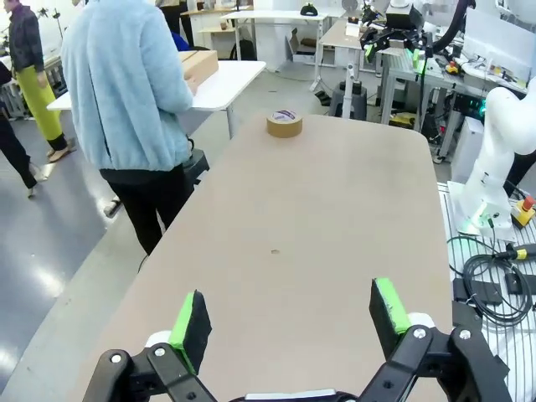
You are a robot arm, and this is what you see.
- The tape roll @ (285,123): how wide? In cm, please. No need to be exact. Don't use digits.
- eleven centimetres
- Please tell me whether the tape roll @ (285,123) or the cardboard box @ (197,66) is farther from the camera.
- the cardboard box
